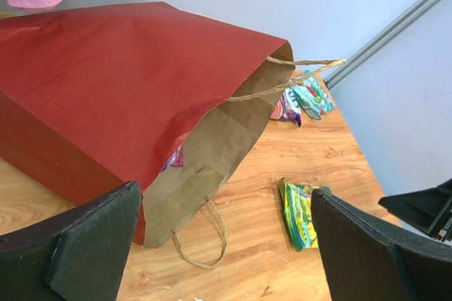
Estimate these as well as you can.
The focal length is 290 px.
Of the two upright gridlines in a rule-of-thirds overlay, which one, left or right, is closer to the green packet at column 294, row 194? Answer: right
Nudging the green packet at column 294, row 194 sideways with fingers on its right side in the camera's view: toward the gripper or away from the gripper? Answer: toward the gripper
